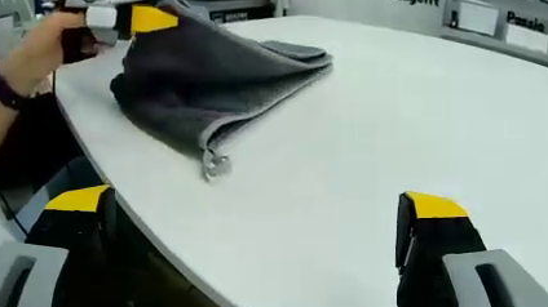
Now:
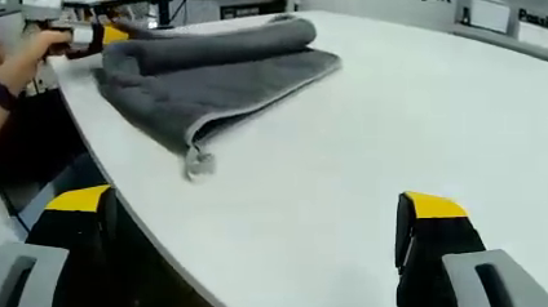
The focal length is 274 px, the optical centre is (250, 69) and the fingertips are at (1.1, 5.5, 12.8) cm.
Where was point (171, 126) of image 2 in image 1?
[184, 131]
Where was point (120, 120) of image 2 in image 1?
[129, 125]
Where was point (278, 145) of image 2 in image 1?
[279, 147]
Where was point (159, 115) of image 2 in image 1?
[171, 120]
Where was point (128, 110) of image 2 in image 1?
[139, 115]
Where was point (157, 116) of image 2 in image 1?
[168, 121]
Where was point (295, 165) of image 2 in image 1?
[295, 166]
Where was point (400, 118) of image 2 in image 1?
[389, 119]
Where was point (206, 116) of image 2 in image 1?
[219, 120]
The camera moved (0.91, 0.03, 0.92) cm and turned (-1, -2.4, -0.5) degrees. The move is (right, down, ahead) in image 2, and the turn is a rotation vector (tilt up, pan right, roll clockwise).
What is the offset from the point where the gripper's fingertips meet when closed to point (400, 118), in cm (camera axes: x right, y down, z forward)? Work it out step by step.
In image 1: (389, 119)
Lens distortion: too large to triangulate
Depth by eye ≈ 28.7 cm
Right of the camera ≈ 17.7 cm
Down from the camera ≈ 5.8 cm
Offset = (right, down, depth) − fingertips = (17.7, 5.8, 28.7) − (1.1, 5.5, 12.8) = (16.6, 0.3, 15.9) cm
Between the fingers? no
